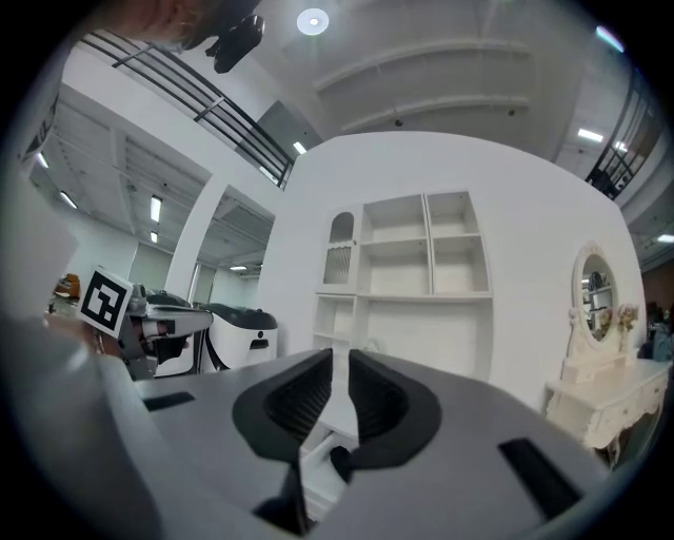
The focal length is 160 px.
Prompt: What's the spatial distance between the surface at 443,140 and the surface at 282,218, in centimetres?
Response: 207.1 cm

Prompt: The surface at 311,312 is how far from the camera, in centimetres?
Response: About 129.8 cm.

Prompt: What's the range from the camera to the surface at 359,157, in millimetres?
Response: Looks like 1620 mm.

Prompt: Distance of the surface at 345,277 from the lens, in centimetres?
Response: I'd estimate 94.0 cm.

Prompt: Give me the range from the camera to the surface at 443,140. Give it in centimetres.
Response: It's about 115.8 cm away.

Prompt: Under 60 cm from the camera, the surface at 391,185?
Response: No.

